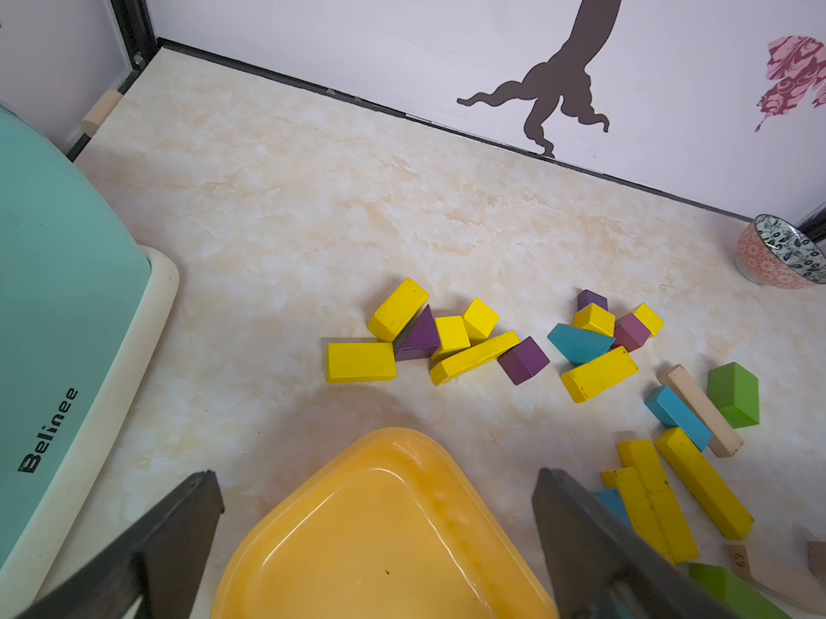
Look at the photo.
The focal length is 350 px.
When the purple cube at <523, 359> and the yellow block at <469, 359> are compared, the object farther from the robot's fingertips is the purple cube.
Since the yellow cube at <362, 362> won't move, the purple cube at <523, 359> must go to the left in the image to meet it.
